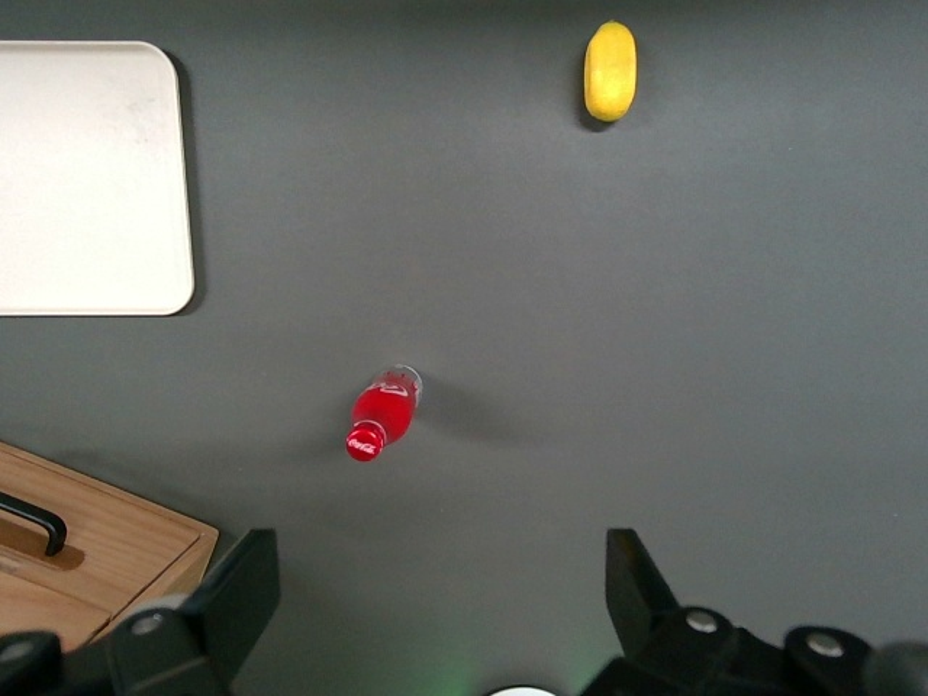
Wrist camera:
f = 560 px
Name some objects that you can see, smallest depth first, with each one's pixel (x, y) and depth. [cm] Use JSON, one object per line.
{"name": "red soda bottle", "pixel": [383, 412], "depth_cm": 47.8}
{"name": "yellow lemon", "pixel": [611, 55], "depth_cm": 50.6}
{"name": "wooden drawer cabinet", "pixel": [122, 551], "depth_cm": 54.9}
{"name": "white tray", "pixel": [94, 215], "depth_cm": 57.4}

